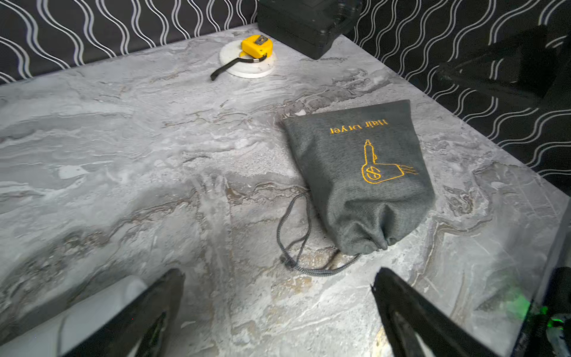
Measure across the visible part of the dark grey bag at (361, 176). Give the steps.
True size ~ 16.3 cm
Opposite edges: (310, 190), (423, 160)
Apparent size = sqrt((423 - 310)**2 + (190 - 160)**2) = 117 px
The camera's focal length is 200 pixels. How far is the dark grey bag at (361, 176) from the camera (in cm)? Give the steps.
Depth = focal length * true size / apparent size = 200 * 16.3 / 117 = 27.9 cm
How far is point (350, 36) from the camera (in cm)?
60.4
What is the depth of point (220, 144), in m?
0.323
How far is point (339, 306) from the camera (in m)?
0.228
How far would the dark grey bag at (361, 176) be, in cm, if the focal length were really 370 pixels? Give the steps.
Depth = focal length * true size / apparent size = 370 * 16.3 / 117 = 51.5 cm
